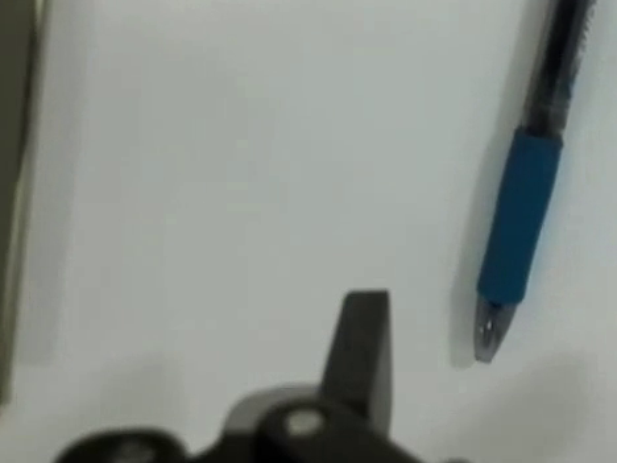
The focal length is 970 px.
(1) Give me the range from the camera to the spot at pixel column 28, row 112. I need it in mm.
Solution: about 212 mm
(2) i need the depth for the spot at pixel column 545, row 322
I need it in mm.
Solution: about 216 mm
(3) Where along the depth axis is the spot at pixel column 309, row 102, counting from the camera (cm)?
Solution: about 21.3 cm
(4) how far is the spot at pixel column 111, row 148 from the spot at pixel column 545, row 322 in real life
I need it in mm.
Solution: about 104 mm
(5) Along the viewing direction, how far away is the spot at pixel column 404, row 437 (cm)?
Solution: about 22.6 cm
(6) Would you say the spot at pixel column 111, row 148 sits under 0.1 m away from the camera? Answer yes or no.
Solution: no
